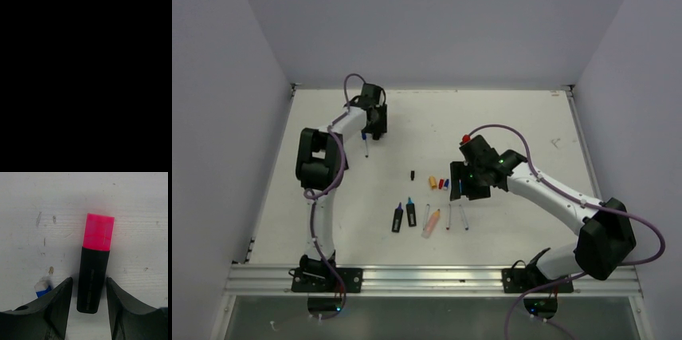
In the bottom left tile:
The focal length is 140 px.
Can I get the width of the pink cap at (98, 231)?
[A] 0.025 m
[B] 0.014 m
[A] 0.025 m
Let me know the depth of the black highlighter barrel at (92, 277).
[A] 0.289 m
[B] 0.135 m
[B] 0.135 m
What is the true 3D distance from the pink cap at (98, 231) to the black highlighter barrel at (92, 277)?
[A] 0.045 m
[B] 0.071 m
[A] 0.045 m
